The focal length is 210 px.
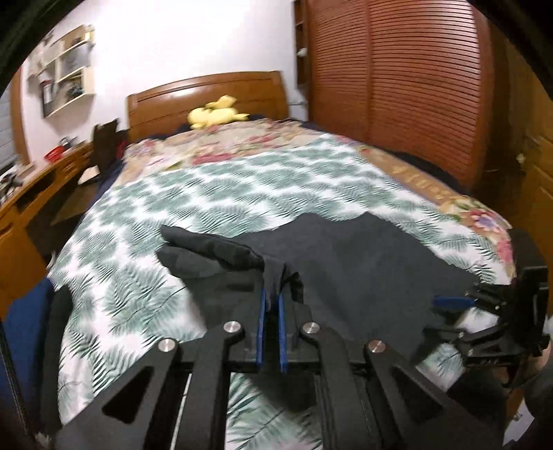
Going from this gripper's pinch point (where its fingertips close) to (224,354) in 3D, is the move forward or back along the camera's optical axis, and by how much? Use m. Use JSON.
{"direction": "back", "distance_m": 0.065}

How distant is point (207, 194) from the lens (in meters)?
0.656

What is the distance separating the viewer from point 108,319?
280 mm

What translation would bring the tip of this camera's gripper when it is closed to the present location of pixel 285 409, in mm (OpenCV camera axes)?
(13, 170, 49)

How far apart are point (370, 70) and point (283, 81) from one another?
1.136m

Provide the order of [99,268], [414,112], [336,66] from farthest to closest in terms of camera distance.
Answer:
[336,66], [414,112], [99,268]

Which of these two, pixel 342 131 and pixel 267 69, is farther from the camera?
pixel 267 69

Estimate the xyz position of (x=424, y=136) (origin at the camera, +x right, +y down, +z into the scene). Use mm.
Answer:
(697, -438, 731)

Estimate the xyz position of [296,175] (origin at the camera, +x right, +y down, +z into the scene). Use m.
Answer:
(0.077, -0.197, 0.737)

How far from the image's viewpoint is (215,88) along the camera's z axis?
4.931 feet

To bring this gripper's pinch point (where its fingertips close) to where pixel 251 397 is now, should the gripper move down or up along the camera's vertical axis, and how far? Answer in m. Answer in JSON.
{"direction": "down", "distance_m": 0.163}

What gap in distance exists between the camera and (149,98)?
1.343m

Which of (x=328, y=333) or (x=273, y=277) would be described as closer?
(x=328, y=333)

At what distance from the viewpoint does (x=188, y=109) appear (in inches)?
58.79

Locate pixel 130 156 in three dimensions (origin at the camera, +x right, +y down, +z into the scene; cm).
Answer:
(-100.2, -51.4, 117.1)

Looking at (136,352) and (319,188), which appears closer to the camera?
(136,352)

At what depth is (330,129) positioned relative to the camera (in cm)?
144.4

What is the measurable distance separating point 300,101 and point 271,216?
1.908 meters

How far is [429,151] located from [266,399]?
1064mm

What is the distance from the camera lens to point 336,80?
1.174 meters

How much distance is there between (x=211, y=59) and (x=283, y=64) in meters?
0.708

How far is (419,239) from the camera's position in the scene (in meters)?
0.426

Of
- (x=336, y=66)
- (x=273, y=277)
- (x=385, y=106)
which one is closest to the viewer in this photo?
(x=273, y=277)

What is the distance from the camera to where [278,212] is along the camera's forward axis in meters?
0.554

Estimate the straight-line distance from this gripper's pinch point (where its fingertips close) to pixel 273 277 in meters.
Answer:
0.016

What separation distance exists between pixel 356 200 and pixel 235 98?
1.586 metres

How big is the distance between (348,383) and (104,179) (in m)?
1.398
